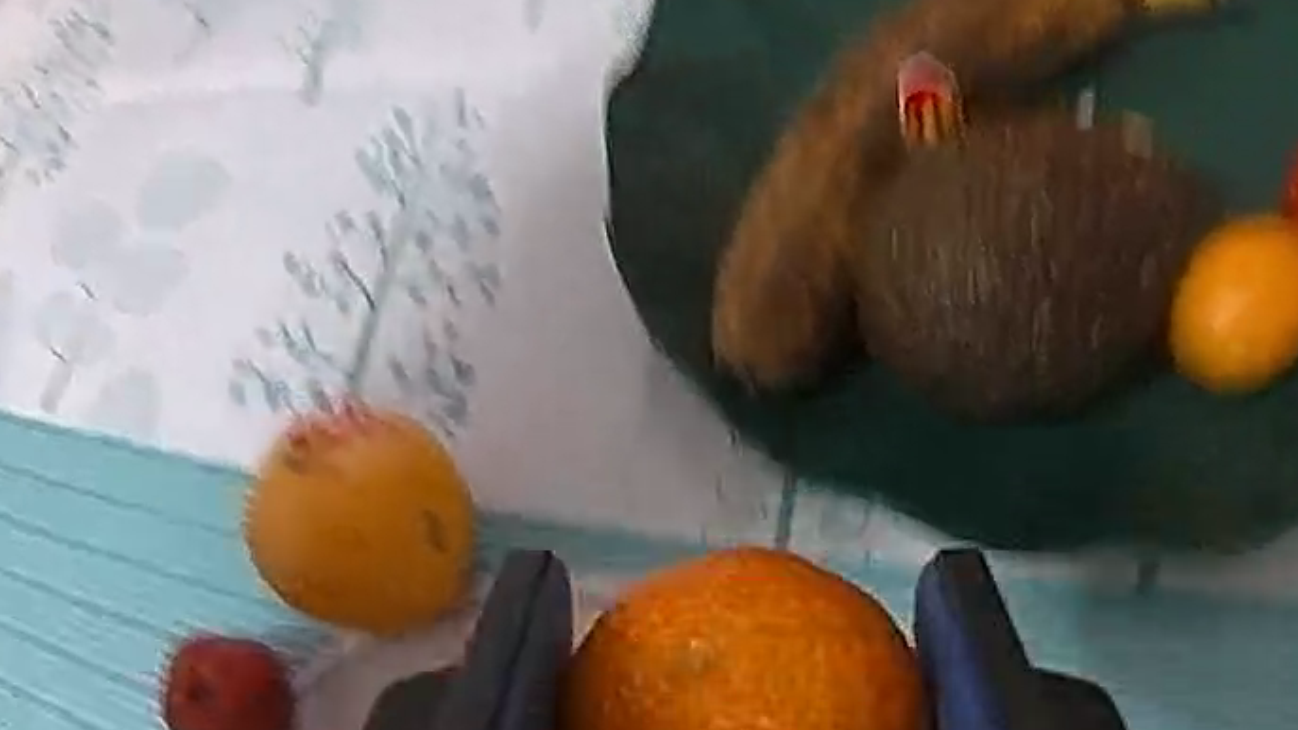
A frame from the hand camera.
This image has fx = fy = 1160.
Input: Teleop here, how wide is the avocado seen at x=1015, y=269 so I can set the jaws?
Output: 64 millimetres.
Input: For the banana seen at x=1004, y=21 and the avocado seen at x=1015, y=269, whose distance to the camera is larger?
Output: The banana.
